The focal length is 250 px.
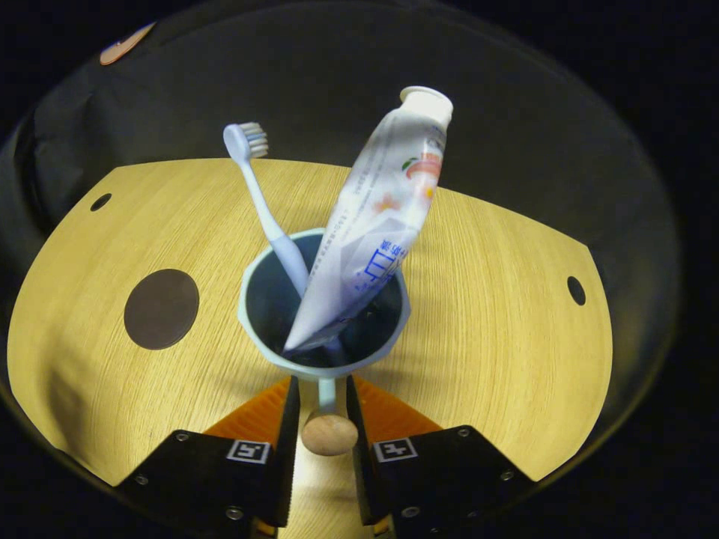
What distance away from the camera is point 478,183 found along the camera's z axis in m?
0.306

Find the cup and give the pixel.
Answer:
(267,298)

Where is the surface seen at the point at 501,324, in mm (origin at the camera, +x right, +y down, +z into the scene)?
(171, 70, 240)

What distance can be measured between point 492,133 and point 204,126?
423 mm

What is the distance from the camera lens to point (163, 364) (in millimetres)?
151

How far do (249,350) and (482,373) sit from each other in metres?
0.232

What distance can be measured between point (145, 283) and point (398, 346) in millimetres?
285

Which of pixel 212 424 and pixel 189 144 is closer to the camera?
pixel 212 424

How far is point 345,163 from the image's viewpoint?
1.081ft

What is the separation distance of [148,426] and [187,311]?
0.495 feet

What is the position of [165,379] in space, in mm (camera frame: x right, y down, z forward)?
(-175, 118, 144)

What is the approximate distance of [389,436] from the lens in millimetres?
74

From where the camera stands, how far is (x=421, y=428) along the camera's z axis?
78 millimetres

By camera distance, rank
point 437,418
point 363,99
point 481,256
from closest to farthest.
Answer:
1. point 437,418
2. point 363,99
3. point 481,256

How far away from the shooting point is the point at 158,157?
12.44 inches

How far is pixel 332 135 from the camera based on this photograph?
0.279 meters

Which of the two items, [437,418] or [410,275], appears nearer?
[437,418]

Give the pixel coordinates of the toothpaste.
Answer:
(376, 224)

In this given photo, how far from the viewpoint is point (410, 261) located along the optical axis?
0.876ft
